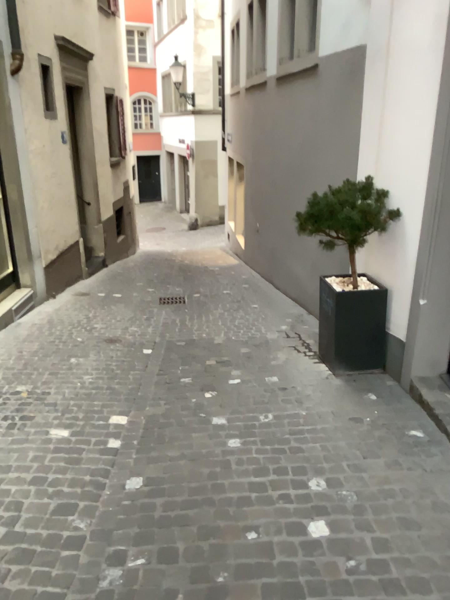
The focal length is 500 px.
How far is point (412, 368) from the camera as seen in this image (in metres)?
3.49

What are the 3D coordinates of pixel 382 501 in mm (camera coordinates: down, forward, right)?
(965, 2352, 741)

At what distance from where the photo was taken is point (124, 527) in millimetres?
2250

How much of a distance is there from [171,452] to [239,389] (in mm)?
1009

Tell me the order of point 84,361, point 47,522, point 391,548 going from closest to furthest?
point 391,548 < point 47,522 < point 84,361

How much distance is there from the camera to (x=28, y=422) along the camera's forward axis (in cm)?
319

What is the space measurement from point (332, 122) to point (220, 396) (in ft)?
9.71

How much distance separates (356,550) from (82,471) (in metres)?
1.46

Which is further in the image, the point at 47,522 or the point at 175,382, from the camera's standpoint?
the point at 175,382

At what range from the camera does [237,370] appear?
4.16 metres

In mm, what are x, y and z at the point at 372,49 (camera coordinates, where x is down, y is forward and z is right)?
(-1987, 3955, 1171)

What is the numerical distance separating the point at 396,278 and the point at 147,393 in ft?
6.69

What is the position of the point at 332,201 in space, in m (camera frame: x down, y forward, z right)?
(-0.74, 3.81, 0.82)

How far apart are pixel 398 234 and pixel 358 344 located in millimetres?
918

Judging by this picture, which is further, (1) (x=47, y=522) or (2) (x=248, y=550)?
(1) (x=47, y=522)

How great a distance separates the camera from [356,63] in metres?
4.35

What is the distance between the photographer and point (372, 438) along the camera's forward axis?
2930 mm

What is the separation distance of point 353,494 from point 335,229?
2014 millimetres

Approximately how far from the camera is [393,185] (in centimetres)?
371

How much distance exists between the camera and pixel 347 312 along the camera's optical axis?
151 inches

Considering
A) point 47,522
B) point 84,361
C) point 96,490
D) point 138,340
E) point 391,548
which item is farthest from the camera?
point 138,340

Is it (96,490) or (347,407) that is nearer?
(96,490)

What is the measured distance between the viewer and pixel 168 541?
2.15 metres
